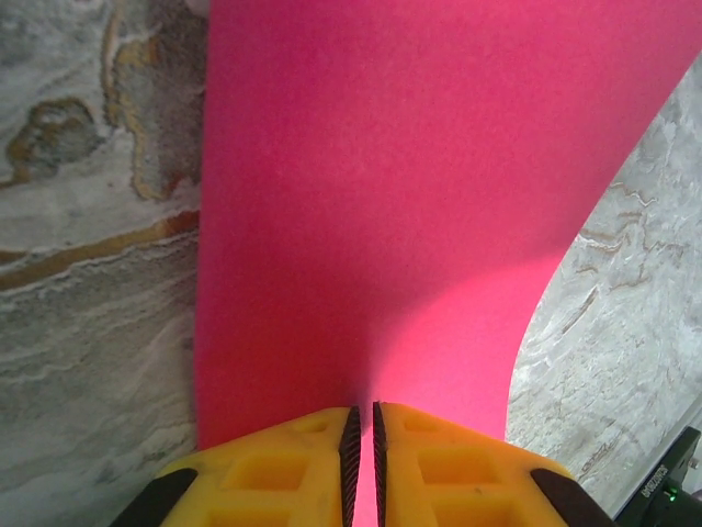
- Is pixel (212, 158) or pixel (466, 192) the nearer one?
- Pixel (212, 158)
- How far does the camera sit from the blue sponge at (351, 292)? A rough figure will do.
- Not visible
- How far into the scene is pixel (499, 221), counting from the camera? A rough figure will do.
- ~105 millimeters
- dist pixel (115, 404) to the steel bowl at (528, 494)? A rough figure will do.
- Steel bowl not found
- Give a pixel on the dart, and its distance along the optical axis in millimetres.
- No dart visible
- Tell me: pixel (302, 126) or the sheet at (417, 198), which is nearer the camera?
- Pixel (302, 126)
